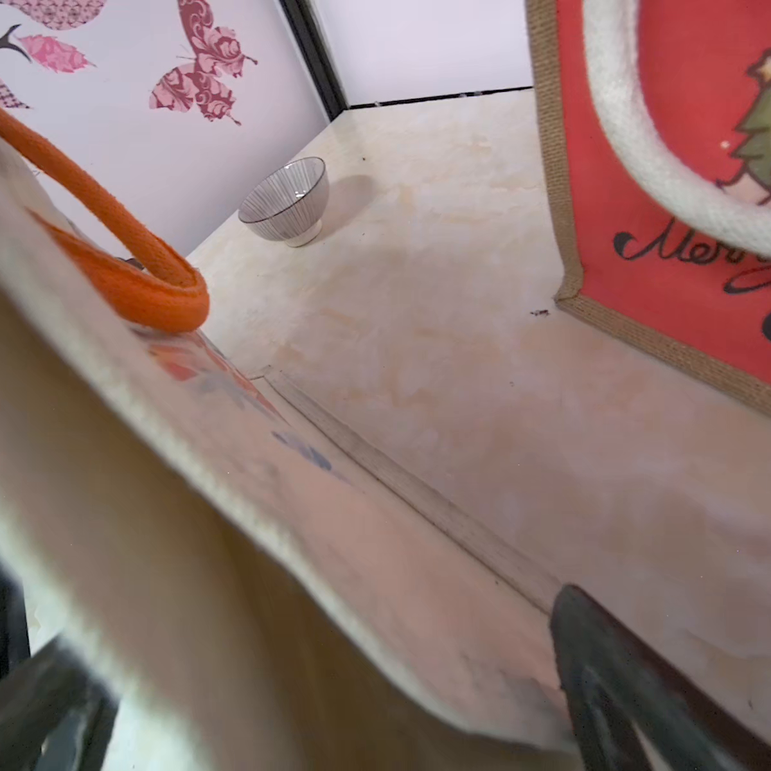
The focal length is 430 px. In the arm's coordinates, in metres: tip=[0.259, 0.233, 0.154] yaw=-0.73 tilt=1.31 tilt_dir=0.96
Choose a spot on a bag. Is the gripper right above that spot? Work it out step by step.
Bag: pixel (756, 146)
Going straight down, the gripper lands at: (482, 739)
Offset right in the picture ≈ 0.167 m
Offset up in the picture ≈ 0.147 m
Picture right, in the arm's axes = (cos(yaw), sin(yaw)) = (cos(-0.73), sin(-0.73)) = (0.745, -0.667)
Picture up, in the arm's axes = (-sin(yaw), cos(yaw)) = (0.667, 0.745)
Move = offset right · picture right + offset up · picture up = 0.167 · (0.745, -0.667) + 0.147 · (0.667, 0.745) = (0.222, -0.002) m
Target = tip + move = (0.259, 0.233) + (0.222, -0.002) = (0.481, 0.231) m
Length of the move = √(0.222² + (-0.002)²) = 0.222 m
Lined up (within 0.02 m)? 0.222 ≥ 0.02, so no
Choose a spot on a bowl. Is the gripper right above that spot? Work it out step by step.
Bowl: pixel (289, 215)
Going straight down, the gripper lands at: (482, 739)
Offset right in the picture ≈ -0.096 m
Offset up in the picture ≈ 0.408 m
Picture right, in the arm's axes = (cos(yaw), sin(yaw)) = (cos(-0.73), sin(-0.73)) = (0.745, -0.667)
Picture up, in the arm's axes = (-sin(yaw), cos(yaw)) = (0.667, 0.745)
Move = offset right · picture right + offset up · picture up = -0.096 · (0.745, -0.667) + 0.408 · (0.667, 0.745) = (0.201, 0.368) m
Target = tip + move = (0.259, 0.233) + (0.201, 0.368) = (0.460, 0.601) m
Length of the move = √(0.201² + 0.368²) = 0.419 m
Lined up (within 0.02 m)? 0.419 ≥ 0.02, so no
